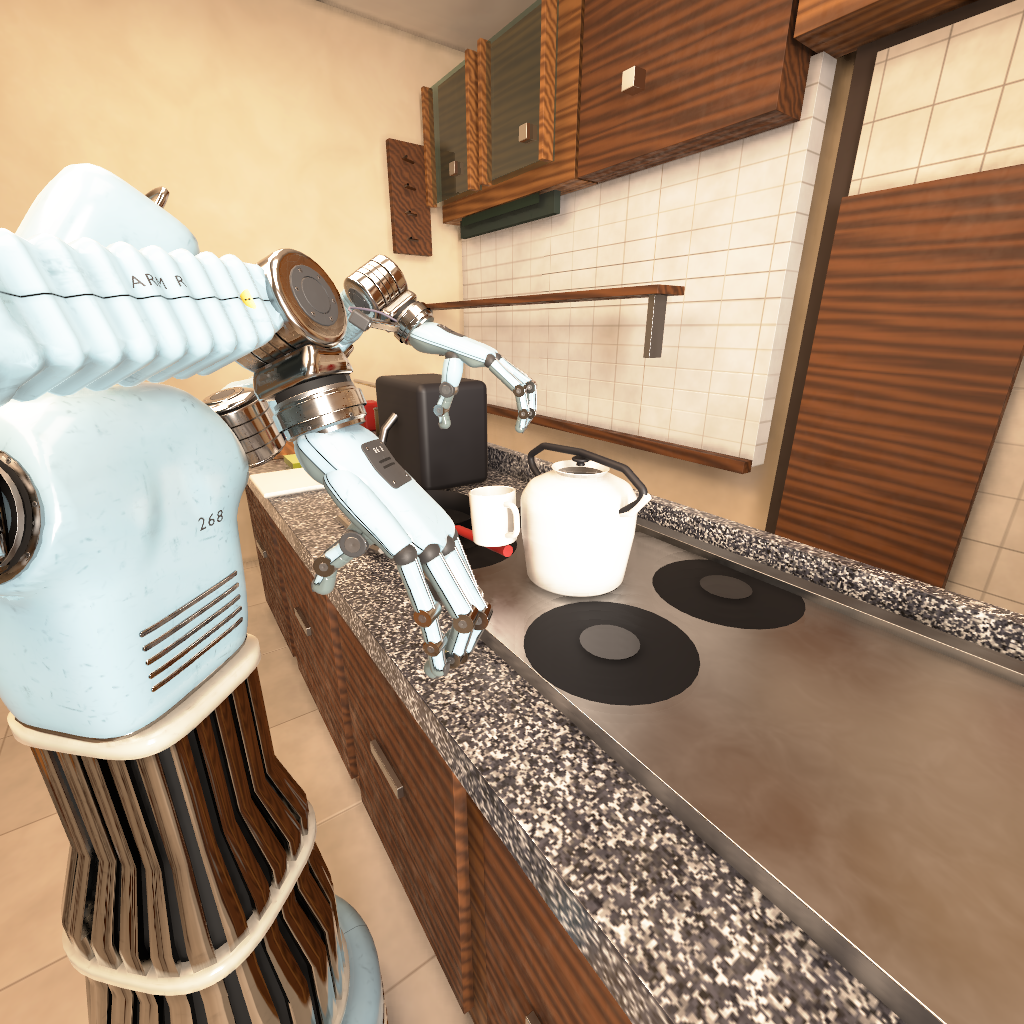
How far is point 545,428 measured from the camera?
3.28m

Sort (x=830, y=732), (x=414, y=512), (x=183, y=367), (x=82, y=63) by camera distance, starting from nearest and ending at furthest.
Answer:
(x=183, y=367) → (x=414, y=512) → (x=830, y=732) → (x=82, y=63)

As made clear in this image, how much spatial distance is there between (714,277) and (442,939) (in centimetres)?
227.1

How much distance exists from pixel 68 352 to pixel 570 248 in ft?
9.06

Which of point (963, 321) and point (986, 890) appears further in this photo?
point (963, 321)

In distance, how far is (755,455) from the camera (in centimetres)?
200.8

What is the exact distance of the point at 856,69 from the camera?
1.55 meters

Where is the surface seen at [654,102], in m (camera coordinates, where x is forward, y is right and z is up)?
(1.893, 0.541, 1.553)

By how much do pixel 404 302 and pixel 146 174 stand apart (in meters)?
2.68

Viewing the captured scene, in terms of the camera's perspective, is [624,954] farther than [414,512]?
Yes

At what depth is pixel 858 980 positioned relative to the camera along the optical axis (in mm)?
390

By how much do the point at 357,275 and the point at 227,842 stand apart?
790 millimetres

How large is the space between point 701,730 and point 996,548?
1512mm

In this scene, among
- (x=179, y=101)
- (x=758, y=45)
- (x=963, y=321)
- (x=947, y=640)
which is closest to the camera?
(x=947, y=640)

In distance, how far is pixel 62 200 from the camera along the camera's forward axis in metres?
0.42

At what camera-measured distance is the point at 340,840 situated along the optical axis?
4.759 feet

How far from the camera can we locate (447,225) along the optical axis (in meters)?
3.31

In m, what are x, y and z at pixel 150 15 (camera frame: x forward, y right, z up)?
(2.264, -1.640, 2.253)

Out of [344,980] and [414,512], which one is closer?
[414,512]

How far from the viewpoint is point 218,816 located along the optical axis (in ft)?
2.16

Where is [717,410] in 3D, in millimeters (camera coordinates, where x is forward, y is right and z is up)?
(2090, 861, 425)

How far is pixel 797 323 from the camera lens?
75.23 inches

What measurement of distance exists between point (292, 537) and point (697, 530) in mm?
993
